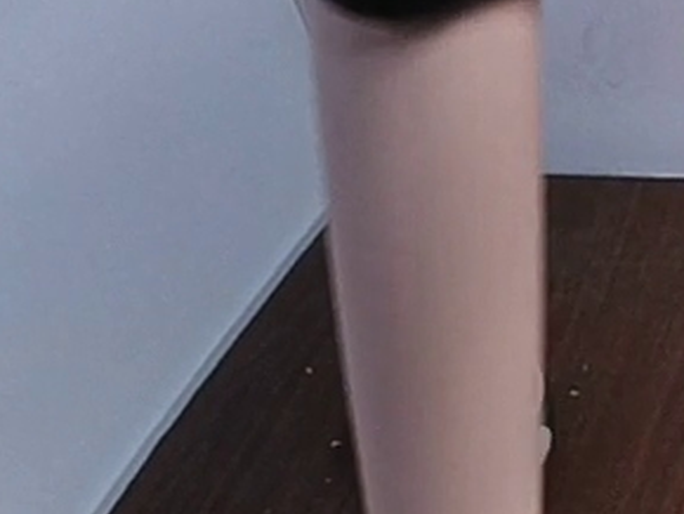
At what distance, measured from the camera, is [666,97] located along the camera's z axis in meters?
0.670

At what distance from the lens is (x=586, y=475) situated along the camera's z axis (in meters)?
0.455

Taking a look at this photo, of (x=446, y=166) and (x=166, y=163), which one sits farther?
(x=166, y=163)

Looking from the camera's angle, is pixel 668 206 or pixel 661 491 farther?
pixel 668 206

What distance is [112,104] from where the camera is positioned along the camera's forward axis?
24.76 inches

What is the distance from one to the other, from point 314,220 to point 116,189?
0.244 m

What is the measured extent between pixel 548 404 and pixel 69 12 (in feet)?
1.534

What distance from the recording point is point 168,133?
67.5 centimetres

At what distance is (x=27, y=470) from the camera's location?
0.569 m

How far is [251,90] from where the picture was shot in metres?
0.748

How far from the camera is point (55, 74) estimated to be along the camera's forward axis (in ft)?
1.923

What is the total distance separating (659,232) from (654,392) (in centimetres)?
17.0

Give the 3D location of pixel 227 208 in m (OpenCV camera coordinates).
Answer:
(-0.106, -0.045, 0.731)

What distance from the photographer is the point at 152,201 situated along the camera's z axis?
2.186ft

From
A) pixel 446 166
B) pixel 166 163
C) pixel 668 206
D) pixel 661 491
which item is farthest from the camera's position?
pixel 166 163

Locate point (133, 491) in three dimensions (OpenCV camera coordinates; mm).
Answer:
(-170, 183, 601)

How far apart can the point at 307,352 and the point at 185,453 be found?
0.130m

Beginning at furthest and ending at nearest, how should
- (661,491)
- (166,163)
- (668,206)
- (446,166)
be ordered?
(166,163) → (668,206) → (661,491) → (446,166)

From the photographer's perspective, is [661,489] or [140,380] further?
[140,380]

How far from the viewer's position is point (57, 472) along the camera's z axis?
0.591 m

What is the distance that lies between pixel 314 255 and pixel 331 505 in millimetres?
294

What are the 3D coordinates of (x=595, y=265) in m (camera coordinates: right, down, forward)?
(0.198, 0.005, 0.601)

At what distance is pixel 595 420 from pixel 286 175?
0.420 m
